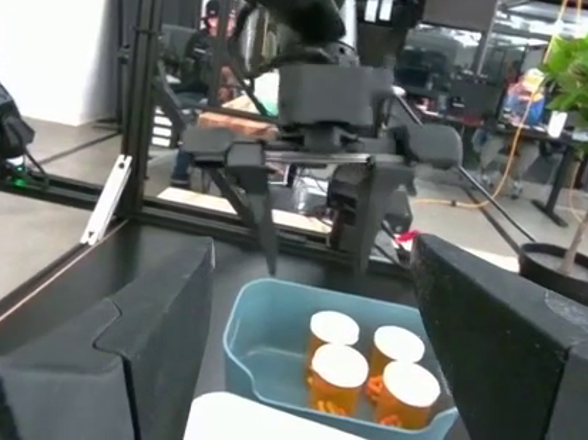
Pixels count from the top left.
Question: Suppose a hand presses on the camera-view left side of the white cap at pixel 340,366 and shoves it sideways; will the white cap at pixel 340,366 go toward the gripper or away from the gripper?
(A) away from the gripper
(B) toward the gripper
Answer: A

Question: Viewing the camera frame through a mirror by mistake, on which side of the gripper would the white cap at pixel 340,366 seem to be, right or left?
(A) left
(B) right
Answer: A

